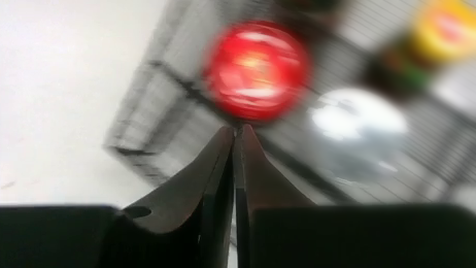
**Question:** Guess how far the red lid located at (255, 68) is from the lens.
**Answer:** 257mm

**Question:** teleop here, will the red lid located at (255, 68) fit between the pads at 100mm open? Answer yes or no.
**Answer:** yes

